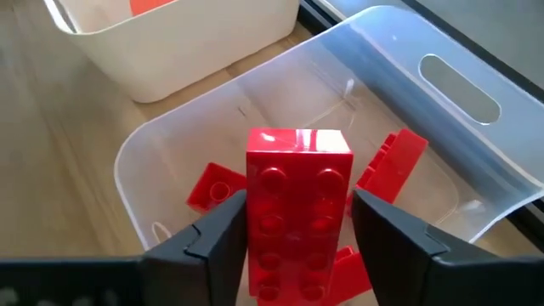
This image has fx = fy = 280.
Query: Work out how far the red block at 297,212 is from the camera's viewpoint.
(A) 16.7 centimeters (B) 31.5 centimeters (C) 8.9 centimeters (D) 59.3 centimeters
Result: C
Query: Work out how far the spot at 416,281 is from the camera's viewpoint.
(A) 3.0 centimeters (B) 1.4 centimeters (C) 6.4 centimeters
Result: C
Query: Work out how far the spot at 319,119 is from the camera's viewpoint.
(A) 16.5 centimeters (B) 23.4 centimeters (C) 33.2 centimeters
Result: B
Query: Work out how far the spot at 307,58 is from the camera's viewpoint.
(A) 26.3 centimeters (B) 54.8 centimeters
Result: A
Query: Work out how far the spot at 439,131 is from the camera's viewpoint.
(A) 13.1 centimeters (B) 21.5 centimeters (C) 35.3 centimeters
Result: B
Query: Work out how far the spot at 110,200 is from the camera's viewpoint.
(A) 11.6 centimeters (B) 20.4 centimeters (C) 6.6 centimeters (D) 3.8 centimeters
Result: B
